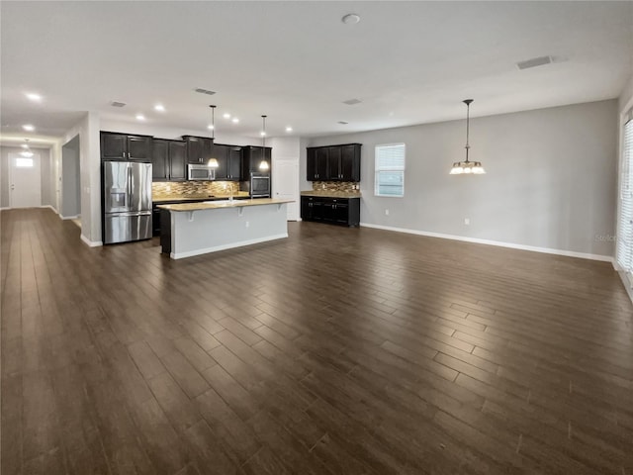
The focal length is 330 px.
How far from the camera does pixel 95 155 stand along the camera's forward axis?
6.69 m

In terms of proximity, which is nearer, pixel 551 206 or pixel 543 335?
pixel 543 335

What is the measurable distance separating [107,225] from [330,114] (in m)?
5.23

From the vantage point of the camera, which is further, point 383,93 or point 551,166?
point 551,166

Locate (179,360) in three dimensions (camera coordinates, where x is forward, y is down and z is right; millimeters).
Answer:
(2512, 949, -1056)

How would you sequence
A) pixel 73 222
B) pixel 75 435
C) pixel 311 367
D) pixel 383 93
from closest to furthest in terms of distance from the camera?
pixel 75 435 < pixel 311 367 < pixel 383 93 < pixel 73 222

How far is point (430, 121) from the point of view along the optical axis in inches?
295

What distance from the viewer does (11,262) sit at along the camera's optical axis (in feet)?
17.4

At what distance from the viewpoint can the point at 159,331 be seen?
3002 mm

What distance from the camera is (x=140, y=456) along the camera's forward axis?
163cm

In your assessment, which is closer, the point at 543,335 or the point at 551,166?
the point at 543,335

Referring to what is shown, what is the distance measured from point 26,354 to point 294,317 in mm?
2207

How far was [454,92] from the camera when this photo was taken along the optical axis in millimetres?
5000

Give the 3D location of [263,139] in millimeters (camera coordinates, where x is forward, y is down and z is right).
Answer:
(10883, -3286, -1767)

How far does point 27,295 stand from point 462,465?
15.6 ft

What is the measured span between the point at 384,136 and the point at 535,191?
157 inches

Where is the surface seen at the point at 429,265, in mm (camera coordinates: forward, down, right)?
(5359, 464, 1862)

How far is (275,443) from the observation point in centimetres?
173

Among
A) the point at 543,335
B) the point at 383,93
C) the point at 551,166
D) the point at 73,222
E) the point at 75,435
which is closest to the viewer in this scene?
the point at 75,435

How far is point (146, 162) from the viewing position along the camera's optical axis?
7.54 metres

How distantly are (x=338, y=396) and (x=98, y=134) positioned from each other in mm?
7153

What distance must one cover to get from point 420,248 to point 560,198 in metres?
2.68

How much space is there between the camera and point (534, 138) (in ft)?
20.8
